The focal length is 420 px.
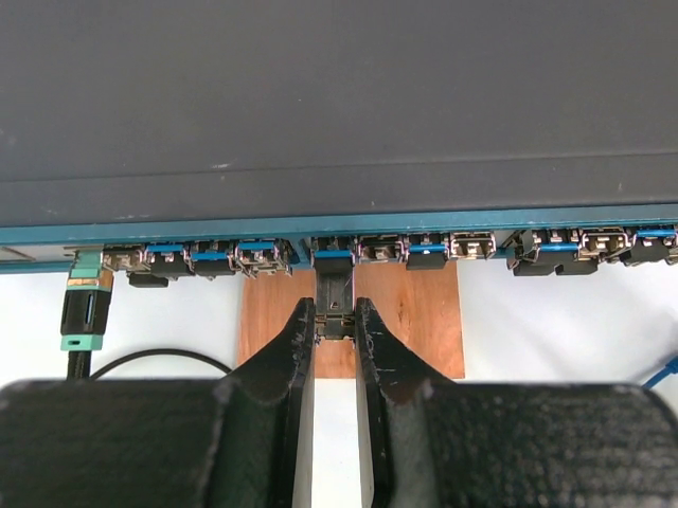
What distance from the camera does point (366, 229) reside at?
11.9 cm

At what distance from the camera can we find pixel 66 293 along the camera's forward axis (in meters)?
0.140

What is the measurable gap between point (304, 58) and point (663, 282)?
449 millimetres

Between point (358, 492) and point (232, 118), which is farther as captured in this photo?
point (358, 492)

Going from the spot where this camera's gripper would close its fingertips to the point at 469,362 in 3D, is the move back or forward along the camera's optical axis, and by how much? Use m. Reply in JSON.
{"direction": "forward", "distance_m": 0.253}

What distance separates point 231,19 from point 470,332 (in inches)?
13.90

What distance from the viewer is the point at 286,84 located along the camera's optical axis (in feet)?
0.437

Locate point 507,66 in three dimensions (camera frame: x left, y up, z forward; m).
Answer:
(-0.053, 0.061, 0.132)

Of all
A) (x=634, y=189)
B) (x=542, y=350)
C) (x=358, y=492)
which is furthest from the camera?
(x=542, y=350)

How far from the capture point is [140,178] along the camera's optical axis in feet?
0.414

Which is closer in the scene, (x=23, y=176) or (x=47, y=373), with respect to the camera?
(x=23, y=176)

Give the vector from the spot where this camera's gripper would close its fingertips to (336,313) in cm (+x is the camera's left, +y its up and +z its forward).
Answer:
(0.0, 0.0, -1.7)

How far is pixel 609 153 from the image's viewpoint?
12.2 cm

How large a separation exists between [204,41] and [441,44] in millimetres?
79

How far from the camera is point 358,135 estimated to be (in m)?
0.127

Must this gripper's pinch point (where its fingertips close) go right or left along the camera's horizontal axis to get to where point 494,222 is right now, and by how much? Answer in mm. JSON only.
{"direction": "right", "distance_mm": 45}

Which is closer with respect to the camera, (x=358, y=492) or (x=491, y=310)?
(x=358, y=492)

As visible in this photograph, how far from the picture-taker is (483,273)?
0.427 m

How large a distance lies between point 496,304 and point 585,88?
0.317 metres

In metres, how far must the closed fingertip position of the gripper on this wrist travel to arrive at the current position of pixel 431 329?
0.274

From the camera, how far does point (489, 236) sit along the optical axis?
4.89 inches

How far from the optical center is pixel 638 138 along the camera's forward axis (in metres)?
0.123

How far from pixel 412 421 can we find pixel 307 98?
0.367 ft

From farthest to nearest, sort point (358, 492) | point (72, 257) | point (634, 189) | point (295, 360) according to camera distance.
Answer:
point (358, 492) > point (72, 257) > point (634, 189) > point (295, 360)

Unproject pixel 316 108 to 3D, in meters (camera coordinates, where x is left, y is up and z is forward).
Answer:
(0.008, 0.047, 0.130)

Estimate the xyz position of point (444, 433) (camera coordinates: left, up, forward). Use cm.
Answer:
(-0.8, -1.4, 3.3)

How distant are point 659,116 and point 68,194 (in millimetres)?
182
